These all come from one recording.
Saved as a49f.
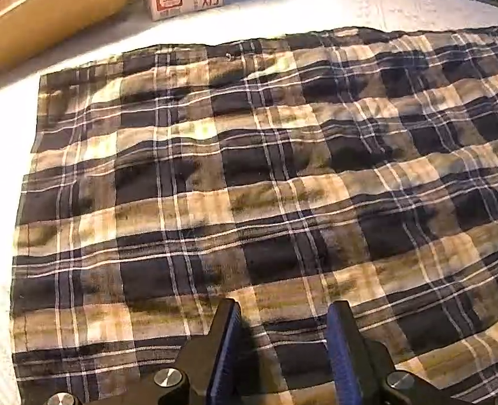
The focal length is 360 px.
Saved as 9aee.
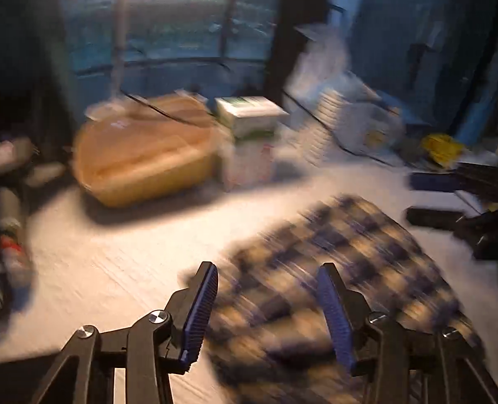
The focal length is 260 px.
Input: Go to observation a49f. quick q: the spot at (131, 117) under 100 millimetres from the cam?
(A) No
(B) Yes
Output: (A) No
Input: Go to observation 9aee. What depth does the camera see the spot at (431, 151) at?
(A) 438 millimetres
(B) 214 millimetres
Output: (A) 438 millimetres
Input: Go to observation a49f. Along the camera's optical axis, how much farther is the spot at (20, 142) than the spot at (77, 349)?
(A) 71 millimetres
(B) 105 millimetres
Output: (A) 71 millimetres
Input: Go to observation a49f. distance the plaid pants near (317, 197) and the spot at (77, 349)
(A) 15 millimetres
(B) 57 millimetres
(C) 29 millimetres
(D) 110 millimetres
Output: (D) 110 millimetres
